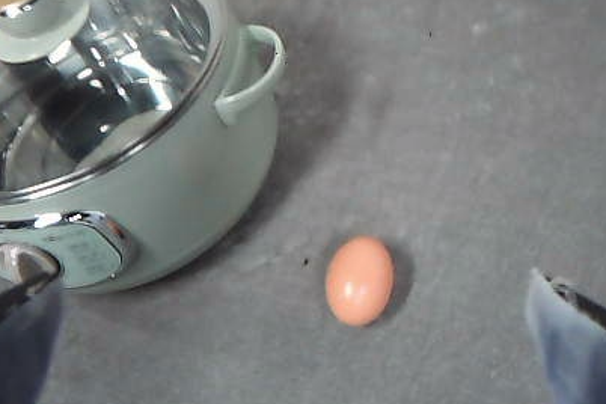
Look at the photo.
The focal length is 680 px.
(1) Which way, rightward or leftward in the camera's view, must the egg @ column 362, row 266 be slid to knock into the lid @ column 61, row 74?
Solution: leftward
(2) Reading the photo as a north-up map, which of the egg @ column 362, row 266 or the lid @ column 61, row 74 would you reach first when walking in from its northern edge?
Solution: the lid
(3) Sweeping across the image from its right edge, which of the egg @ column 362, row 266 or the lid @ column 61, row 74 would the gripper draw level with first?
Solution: the egg
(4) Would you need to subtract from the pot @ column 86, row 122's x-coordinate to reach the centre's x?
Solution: no
